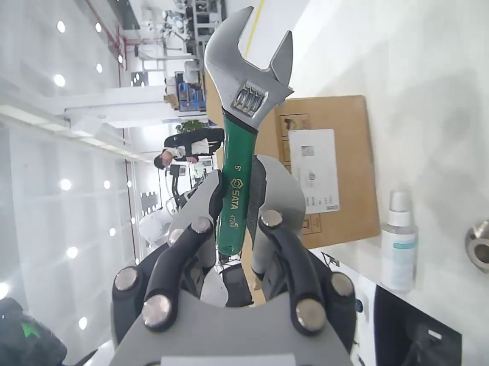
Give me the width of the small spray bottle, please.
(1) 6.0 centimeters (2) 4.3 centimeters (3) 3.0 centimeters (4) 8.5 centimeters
(2)
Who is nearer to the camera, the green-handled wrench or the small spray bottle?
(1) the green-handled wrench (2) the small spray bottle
(1)
